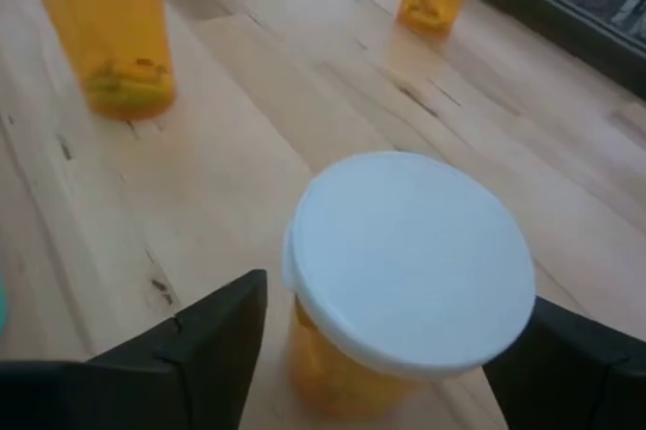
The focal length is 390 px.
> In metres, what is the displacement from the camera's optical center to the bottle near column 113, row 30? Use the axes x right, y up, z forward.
[-0.078, 0.067, 0.138]
